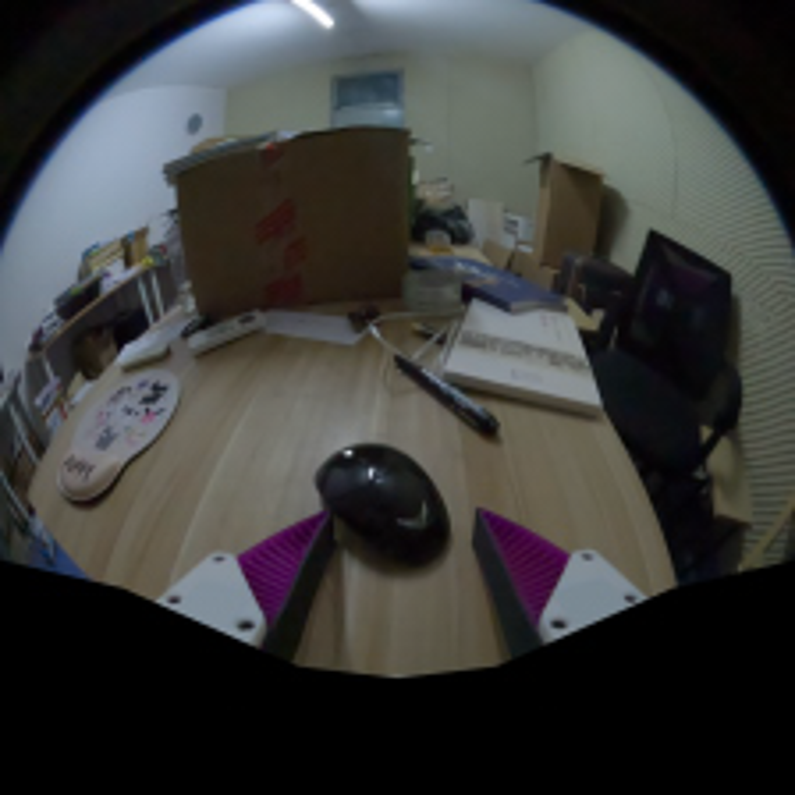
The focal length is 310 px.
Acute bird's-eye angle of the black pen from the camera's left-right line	55 deg
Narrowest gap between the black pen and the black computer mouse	9.1 centimetres
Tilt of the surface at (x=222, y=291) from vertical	2 deg
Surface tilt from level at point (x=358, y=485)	24 deg
